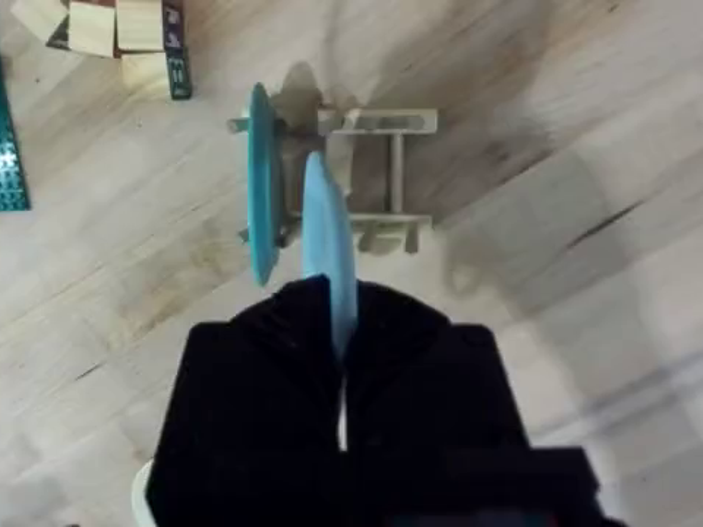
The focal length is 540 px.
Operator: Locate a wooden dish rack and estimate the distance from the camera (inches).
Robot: (378,176), 14.3 in
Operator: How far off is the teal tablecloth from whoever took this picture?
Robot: can't see any teal tablecloth
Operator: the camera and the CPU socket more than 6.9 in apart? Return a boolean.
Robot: can't see any CPU socket
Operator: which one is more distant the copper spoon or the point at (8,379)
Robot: no copper spoon in this image
